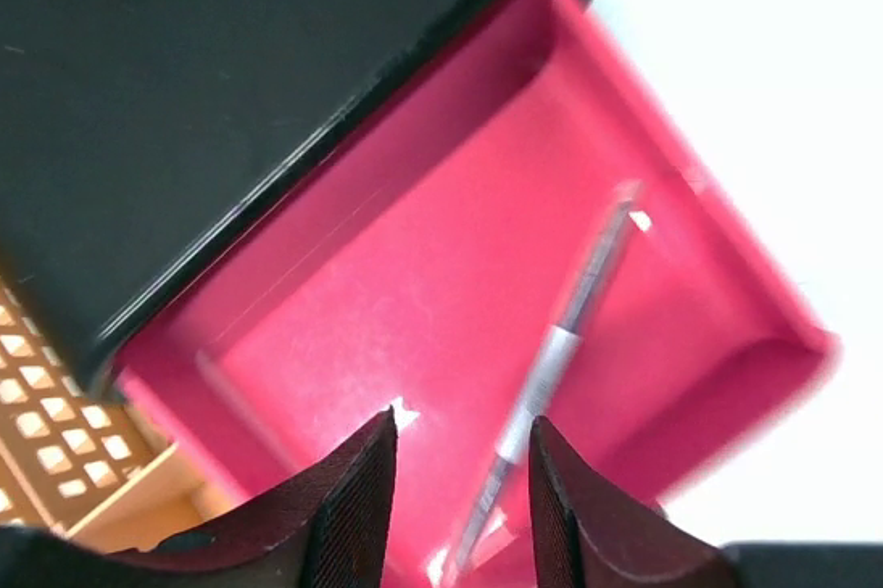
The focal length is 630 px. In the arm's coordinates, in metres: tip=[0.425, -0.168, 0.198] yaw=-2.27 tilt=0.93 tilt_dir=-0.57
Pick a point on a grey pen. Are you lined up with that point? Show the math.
Grey pen: pixel (558, 347)
Where the gripper would land if lowered vertically: (504, 410)
Offset right in the image ≈ 0.019 m
Offset up in the image ≈ 0.021 m
Image right, in the arm's axes = (cos(yaw), sin(yaw)) = (cos(-2.27), sin(-2.27)) = (-0.644, -0.765)
Image up, in the arm's axes = (-sin(yaw), cos(yaw)) = (0.765, -0.644)
Move = offset right × image right + offset up × image up = 0.019 × (-0.644, -0.765) + 0.021 × (0.765, -0.644) = (0.004, -0.028) m
New position = tip + move = (0.425, -0.168) + (0.004, -0.028) = (0.429, -0.196) m
Distance to move = √(0.004² + (-0.028)²) = 0.028 m
Lined up (within 0.02 m)? 0.028 ≥ 0.02, so no
